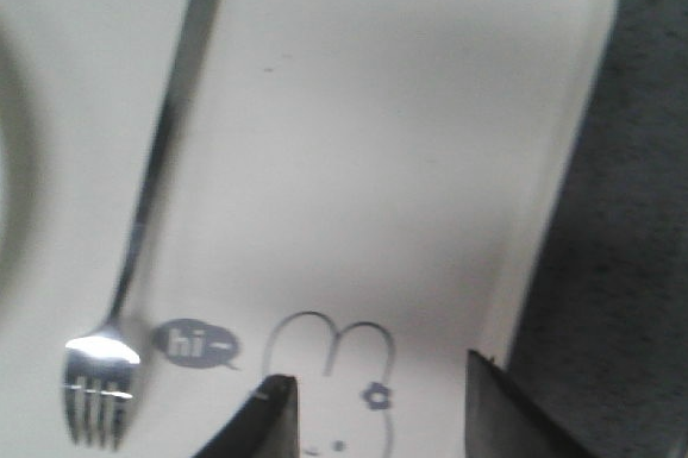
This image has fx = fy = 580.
Q1. Which direction, right or left, do you sweep the fork located at (101, 363) to get it farther from the gripper, as the camera sees it?
A1. left

Q2. If you covered the half of the photo that does show the fork located at (101, 363), which half would stay visible, left or right?
A2. right

